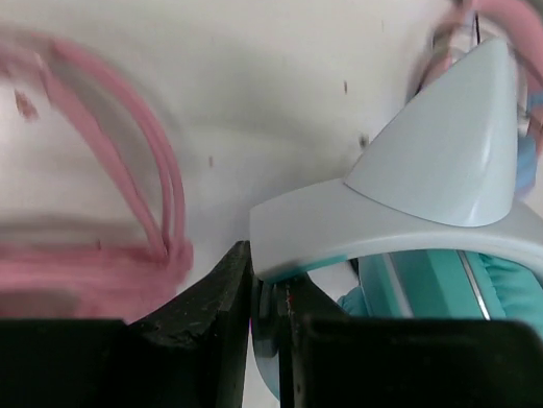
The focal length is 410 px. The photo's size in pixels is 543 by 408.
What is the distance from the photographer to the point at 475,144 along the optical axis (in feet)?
0.321

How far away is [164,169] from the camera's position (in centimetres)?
25.9

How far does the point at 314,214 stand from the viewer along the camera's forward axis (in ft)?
0.376

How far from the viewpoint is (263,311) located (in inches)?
4.49

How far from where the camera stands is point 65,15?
0.750 ft

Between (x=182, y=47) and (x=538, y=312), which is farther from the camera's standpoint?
(x=182, y=47)

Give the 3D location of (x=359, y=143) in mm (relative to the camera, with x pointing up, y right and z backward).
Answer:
(53, 76, -355)

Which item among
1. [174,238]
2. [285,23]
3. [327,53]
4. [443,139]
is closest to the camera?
[443,139]

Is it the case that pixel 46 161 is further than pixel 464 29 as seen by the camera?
No

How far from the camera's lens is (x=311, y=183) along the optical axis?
339 millimetres

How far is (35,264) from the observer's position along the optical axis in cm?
18.9

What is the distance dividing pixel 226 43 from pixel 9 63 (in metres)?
0.134

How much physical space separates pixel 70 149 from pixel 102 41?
66 mm

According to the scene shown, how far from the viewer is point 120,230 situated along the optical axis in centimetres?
27.0

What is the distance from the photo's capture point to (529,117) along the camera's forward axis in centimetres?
42.7

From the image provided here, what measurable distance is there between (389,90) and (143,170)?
221mm

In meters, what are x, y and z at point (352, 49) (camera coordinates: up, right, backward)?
(0.124, 0.066, -0.328)

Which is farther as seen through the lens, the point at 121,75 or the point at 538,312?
the point at 121,75

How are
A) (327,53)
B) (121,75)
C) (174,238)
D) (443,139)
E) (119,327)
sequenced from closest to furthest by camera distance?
(119,327) → (443,139) → (174,238) → (121,75) → (327,53)

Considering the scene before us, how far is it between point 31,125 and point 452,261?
0.229 meters

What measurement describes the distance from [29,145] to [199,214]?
114 mm

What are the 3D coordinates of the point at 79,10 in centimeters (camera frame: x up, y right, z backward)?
(10.9, -10.8, -23.2)

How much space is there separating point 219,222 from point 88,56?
14.3cm
